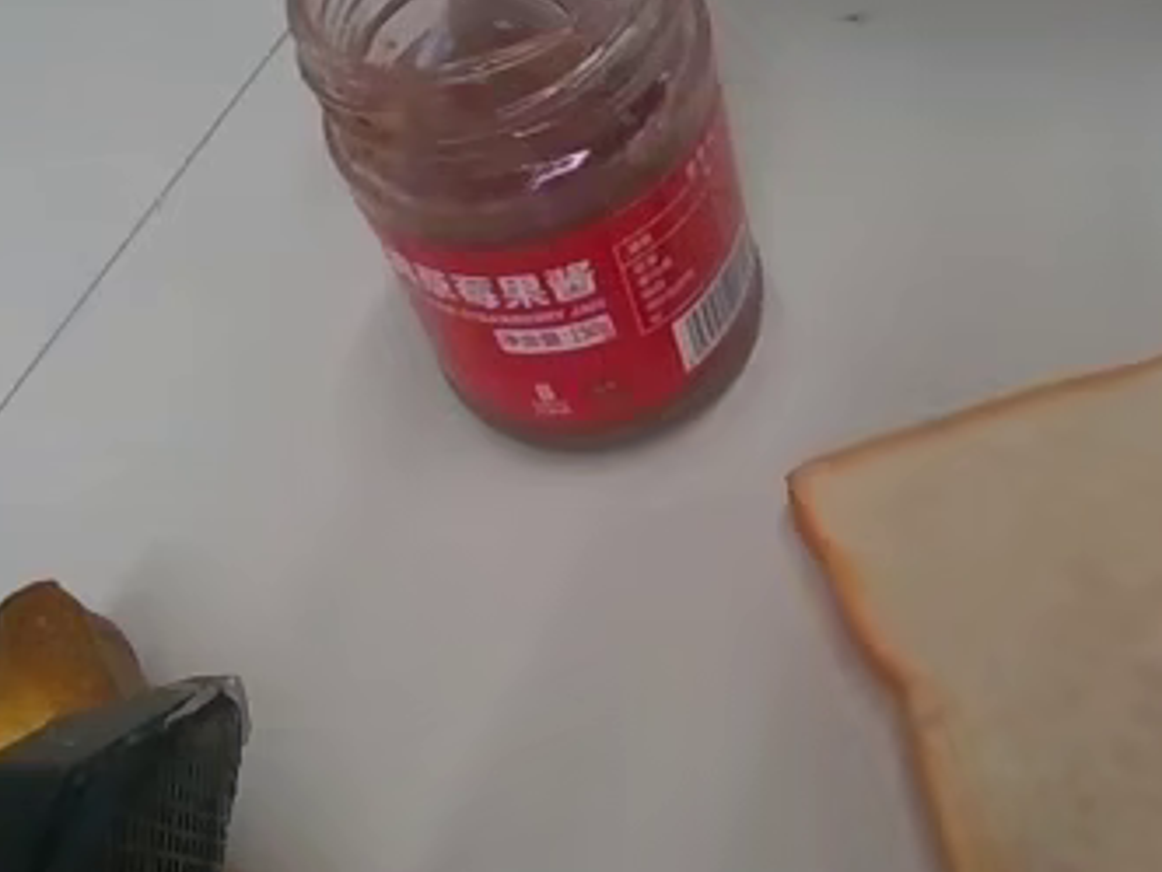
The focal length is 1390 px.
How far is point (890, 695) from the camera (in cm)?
19.4
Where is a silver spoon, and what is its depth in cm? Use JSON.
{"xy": [491, 12], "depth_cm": 19.0}
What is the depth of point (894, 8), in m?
0.275
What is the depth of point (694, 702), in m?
0.215
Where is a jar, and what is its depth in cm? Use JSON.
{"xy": [547, 194], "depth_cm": 18.9}
